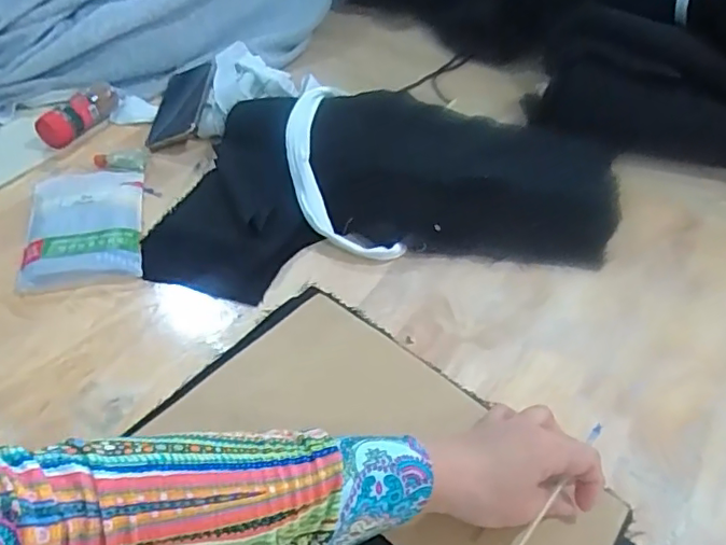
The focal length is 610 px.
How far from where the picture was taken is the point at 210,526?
300 millimetres

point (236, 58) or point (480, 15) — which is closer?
point (236, 58)

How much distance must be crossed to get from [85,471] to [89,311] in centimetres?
31.5

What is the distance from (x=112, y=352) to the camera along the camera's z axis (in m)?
0.532

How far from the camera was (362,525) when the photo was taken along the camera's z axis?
1.159ft

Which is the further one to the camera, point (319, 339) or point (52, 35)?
point (52, 35)

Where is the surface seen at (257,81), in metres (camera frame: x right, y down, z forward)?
(-0.129, -0.235, 0.750)

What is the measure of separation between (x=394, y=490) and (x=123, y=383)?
0.265 meters

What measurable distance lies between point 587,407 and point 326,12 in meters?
0.751

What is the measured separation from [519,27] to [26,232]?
2.330 ft

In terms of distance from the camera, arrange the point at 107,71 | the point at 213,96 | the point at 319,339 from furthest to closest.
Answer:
the point at 107,71, the point at 213,96, the point at 319,339

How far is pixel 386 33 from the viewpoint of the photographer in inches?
37.69

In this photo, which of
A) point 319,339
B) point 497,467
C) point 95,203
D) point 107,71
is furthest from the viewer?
point 107,71

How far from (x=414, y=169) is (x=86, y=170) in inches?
15.15

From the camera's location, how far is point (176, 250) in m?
0.587

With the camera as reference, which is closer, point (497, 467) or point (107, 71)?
point (497, 467)

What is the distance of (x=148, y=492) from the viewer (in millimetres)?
287

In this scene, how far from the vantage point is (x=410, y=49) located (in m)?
0.931

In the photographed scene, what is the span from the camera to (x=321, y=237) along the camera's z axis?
2.050ft

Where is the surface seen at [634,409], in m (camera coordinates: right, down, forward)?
(0.220, 0.111, 0.494)

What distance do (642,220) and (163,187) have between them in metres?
0.520

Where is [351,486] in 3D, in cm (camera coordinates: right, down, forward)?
(-0.6, 11.9, 33.9)

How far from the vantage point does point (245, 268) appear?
1.967ft
